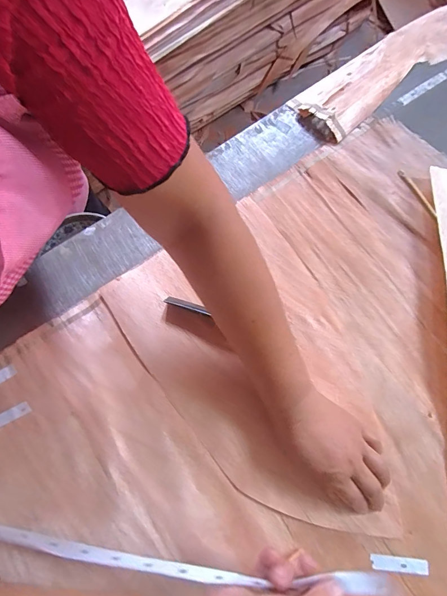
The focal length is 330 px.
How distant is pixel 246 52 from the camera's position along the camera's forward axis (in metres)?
1.23

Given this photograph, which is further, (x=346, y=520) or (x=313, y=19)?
(x=313, y=19)

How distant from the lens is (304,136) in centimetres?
46.6

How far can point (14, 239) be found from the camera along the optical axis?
0.698ft

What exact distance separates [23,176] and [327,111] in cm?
40.3

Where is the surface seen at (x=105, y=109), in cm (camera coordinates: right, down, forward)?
(-6.8, -10.9, 18.4)

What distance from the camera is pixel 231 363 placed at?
382 mm

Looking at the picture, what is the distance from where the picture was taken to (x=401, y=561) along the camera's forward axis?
34.8 cm

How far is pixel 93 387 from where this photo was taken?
1.230ft

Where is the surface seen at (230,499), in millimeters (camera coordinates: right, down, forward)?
(7, 213, 354)

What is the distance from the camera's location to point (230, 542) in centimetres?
34.5

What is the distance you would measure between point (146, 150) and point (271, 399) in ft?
0.81

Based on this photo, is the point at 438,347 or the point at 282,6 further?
the point at 282,6

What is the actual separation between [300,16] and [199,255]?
1.44m

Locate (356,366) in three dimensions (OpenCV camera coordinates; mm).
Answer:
(151, 78, 386)

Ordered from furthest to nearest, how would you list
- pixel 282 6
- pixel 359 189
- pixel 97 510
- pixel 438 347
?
pixel 282 6 → pixel 359 189 → pixel 438 347 → pixel 97 510

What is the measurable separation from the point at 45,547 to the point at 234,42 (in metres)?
1.48

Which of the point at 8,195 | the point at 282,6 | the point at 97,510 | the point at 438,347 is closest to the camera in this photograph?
the point at 8,195

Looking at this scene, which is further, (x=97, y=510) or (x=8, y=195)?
(x=97, y=510)

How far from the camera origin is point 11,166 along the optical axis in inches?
7.87

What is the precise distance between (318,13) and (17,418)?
164.1cm

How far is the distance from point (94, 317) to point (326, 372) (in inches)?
11.11

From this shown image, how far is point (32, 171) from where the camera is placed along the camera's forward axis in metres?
0.21
